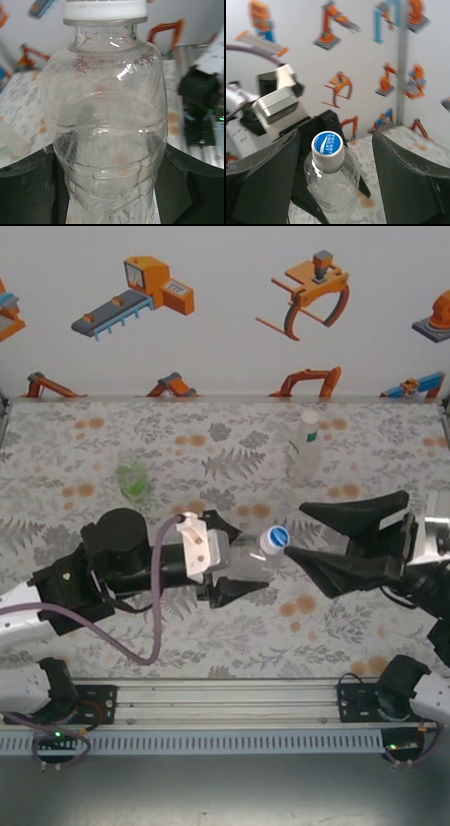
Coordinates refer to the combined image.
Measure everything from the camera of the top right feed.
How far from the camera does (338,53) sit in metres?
0.849

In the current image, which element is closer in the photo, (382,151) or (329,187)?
(382,151)

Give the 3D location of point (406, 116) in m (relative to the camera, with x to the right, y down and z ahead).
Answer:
(0.405, 0.029, 1.078)

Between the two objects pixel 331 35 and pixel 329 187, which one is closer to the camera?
pixel 329 187

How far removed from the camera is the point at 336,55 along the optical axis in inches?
33.44

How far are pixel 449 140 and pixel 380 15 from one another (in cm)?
66.6

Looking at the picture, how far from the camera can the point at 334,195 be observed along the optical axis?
0.651 ft

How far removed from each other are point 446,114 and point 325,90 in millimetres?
565

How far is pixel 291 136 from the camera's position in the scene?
128 mm

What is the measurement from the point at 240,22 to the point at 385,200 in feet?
2.565

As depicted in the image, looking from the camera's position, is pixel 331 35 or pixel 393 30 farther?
pixel 393 30

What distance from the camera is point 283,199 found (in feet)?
0.350

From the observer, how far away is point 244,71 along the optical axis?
0.730 metres

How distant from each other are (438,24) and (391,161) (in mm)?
857

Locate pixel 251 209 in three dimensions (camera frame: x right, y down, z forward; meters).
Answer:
(-0.033, 0.037, 0.069)

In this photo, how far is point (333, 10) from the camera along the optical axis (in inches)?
30.53

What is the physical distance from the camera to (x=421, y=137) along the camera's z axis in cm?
93.6
